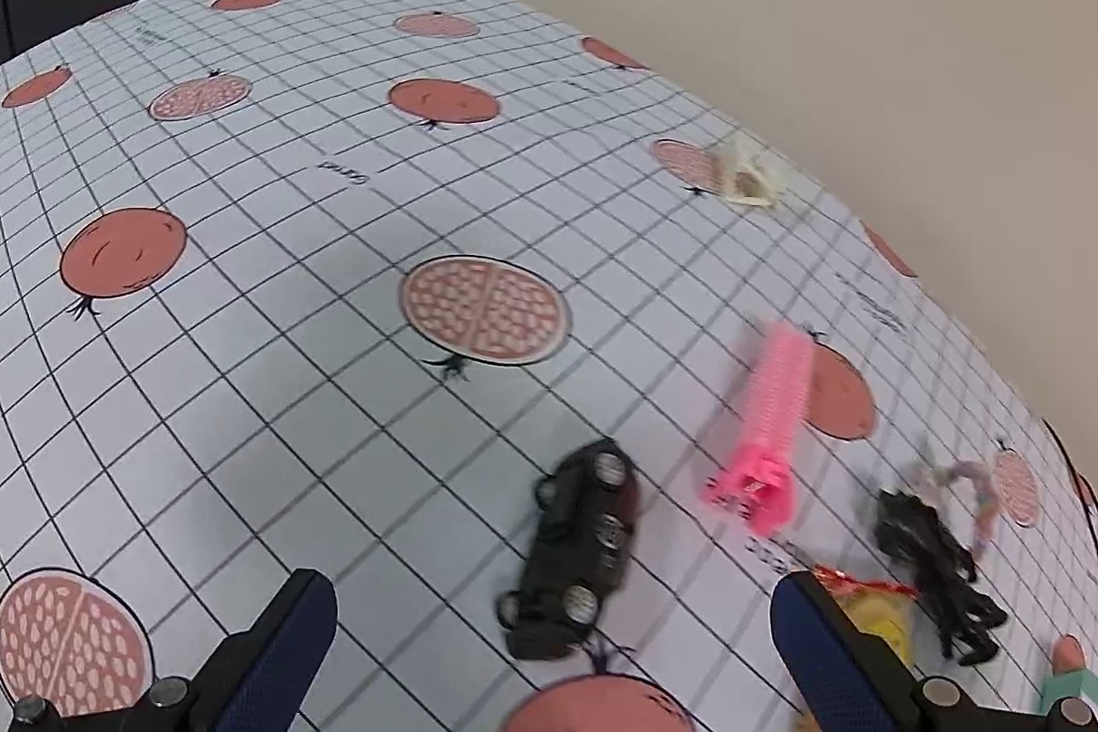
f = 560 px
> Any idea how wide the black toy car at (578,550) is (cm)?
3.1 cm
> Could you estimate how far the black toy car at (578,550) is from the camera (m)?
0.156 m
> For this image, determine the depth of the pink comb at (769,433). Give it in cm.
20.8 cm
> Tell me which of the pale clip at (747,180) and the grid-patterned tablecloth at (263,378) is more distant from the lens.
the pale clip
